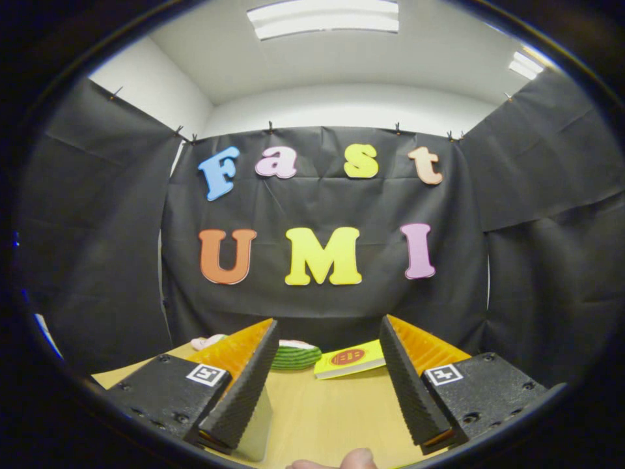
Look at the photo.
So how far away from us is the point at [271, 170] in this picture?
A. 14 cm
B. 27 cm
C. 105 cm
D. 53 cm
C

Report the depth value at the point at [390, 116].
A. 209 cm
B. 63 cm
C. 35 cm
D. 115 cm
D

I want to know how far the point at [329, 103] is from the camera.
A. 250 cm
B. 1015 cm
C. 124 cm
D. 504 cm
C

